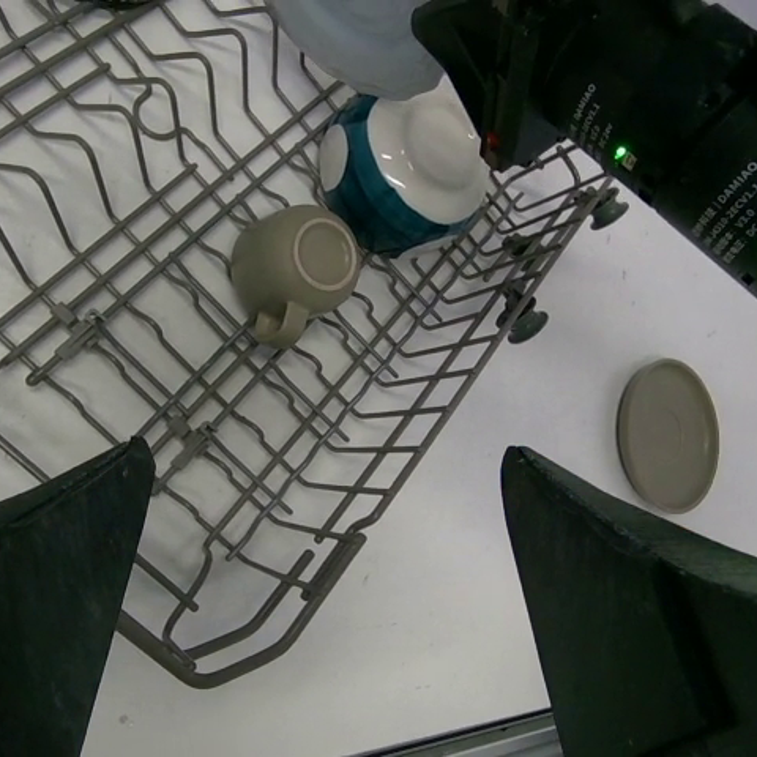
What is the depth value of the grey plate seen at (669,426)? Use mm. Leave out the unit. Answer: 580
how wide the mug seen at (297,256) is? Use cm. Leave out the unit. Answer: 7.3
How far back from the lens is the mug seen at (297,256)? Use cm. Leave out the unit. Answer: 32.7
